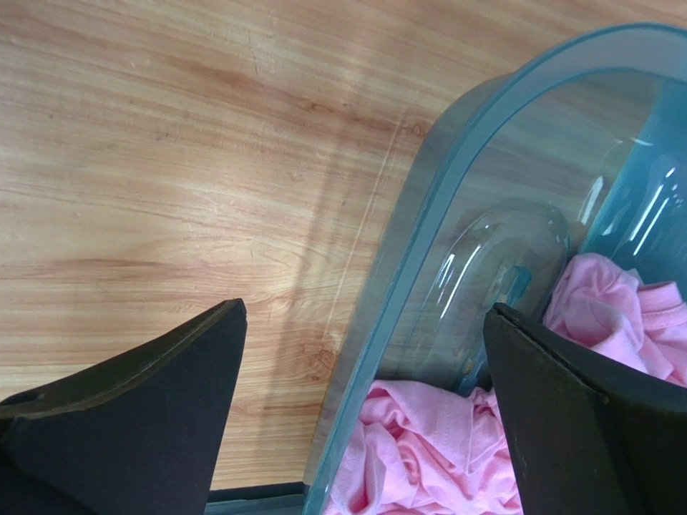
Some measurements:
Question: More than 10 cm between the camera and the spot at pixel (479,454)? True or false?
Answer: true

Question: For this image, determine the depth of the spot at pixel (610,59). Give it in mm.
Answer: Looks like 158 mm.

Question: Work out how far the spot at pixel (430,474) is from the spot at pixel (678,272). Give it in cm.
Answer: Just about 20.3 cm.

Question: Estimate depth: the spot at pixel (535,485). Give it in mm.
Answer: It's about 101 mm away.

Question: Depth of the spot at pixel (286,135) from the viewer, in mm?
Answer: It's 212 mm away.

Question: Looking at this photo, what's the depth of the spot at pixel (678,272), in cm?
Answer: Its depth is about 28.3 cm.

